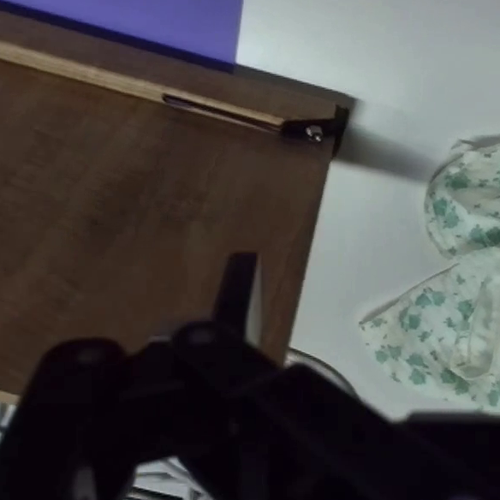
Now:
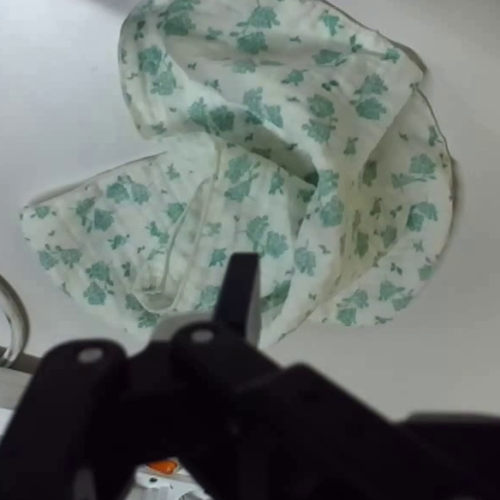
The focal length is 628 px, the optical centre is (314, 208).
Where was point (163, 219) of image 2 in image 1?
[456, 314]
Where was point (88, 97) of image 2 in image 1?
[400, 239]
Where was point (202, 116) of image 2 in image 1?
[480, 237]
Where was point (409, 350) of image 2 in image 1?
out of view
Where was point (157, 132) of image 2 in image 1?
[452, 253]
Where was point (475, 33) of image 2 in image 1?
out of view
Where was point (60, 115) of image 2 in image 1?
[382, 255]
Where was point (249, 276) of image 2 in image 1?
on the gripper
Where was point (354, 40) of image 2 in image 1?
out of view
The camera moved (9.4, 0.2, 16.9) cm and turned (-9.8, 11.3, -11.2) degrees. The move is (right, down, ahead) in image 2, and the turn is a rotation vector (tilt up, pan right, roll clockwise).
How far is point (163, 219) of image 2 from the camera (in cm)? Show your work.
In image 1: (456, 314)
Lens distortion: small
Without the rotation = (456, 314) rotated by (9.8, -11.3, 11.2) degrees = (317, 217)
Shift in x = 317 - 163 = 154 px
Pixels from centre = 317 - 314 = 3 px
Depth = (focal length * move right - pixels from centre * move ahead) / shift = (628 * 9.4 - 3 * 16.9) / 154 = (5903.2 - 50.7) / 154 = 5852.5 / 154 = 38.0 cm
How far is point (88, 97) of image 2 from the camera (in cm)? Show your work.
In image 1: (400, 239)
Lens distortion: small
Without the rotation = (400, 239) rotated by (9.8, -11.3, 11.2) degrees = (279, 136)
Shift in x = 279 - 88 = 191 px
Pixels from centre = 279 - 314 = -35 px
Depth = (focal length * move right - pixels from centre * move ahead) / shift = (628 * 9.4 - (-35) * 16.9) / 191 = (5903.2 - (-591.5)) / 191 = 6494.7 / 191 = 34.0 cm
